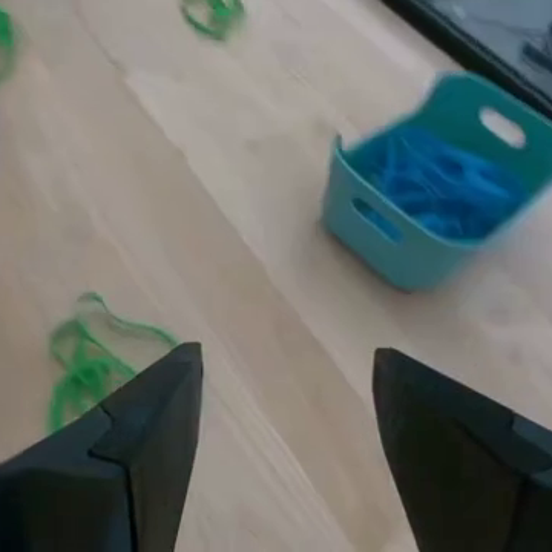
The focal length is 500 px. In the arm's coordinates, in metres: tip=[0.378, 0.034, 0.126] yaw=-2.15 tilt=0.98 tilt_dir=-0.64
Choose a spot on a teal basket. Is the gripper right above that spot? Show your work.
Teal basket: pixel (416, 258)
Spot straight below the gripper: (242, 496)
Error right in the picture ≈ 0.091 m
Error up in the picture ≈ 0.115 m
Picture right, in the arm's axes = (cos(yaw), sin(yaw)) = (cos(-2.15), sin(-2.15)) = (-0.547, -0.837)
Picture up, in the arm's axes = (-sin(yaw), cos(yaw)) = (0.837, -0.547)
Move = error right × picture right + error up × picture up = 0.091 × (-0.547, -0.837) + 0.115 × (0.837, -0.547) = (0.046, -0.139) m
New position = tip + move = (0.378, 0.034) + (0.046, -0.139) = (0.424, -0.105) m
Distance to move = √(0.046² + (-0.139)²) = 0.146 m
Lined up (within 0.02 m)? 0.146 ≥ 0.02, so no
